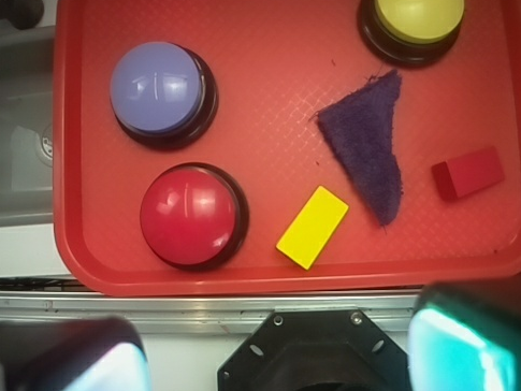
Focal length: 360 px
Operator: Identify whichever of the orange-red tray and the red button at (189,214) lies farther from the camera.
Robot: orange-red tray
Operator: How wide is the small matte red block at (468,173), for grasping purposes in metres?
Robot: 0.031
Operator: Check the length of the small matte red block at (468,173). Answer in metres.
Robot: 0.057
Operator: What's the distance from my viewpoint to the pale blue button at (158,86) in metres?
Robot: 0.267
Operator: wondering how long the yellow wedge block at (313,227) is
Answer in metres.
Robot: 0.060
